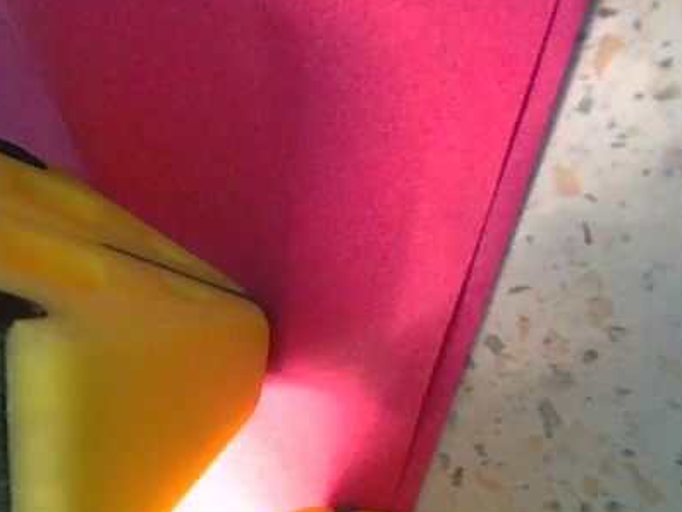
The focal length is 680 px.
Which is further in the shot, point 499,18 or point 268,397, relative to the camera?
point 268,397

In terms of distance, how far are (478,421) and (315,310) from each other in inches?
0.91

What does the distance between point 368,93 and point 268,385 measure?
41 mm

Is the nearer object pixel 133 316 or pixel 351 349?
pixel 133 316

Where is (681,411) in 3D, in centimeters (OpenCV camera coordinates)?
(3.4, 1.5, 6.5)

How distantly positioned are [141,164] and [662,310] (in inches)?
2.53

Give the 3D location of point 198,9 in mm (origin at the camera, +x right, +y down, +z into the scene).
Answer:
(-16, -28, 78)

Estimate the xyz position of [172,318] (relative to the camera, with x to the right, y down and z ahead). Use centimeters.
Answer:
(-1.6, 0.6, 6.4)

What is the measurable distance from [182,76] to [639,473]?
0.223 feet

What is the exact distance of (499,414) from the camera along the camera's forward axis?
75 millimetres

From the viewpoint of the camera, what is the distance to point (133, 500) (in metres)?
0.064

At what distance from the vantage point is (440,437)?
7.9 centimetres

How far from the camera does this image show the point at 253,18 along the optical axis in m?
0.075

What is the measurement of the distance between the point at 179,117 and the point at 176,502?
0.045 meters

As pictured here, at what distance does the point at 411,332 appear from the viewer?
0.076m

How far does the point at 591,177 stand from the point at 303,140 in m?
0.031

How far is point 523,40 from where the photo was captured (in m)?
0.062

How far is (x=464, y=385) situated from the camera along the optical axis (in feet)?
0.249

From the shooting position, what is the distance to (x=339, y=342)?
8.1 centimetres

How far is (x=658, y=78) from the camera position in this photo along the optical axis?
0.192 feet
